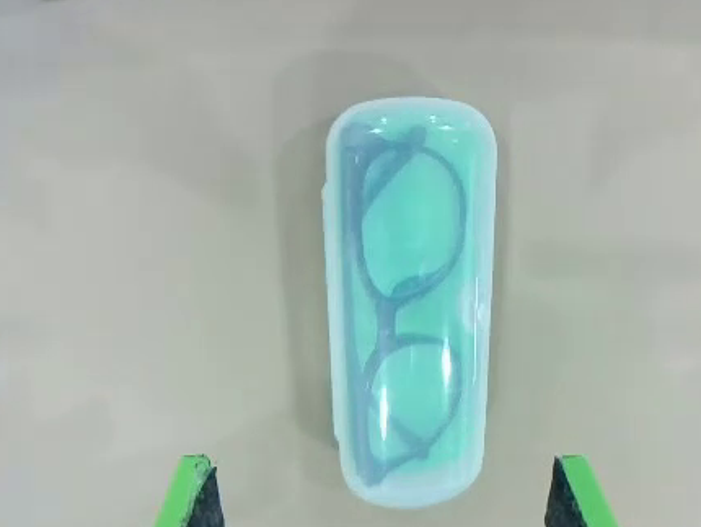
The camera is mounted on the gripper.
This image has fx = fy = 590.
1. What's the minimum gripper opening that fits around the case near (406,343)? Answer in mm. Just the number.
66
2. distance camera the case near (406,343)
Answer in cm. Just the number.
22.6
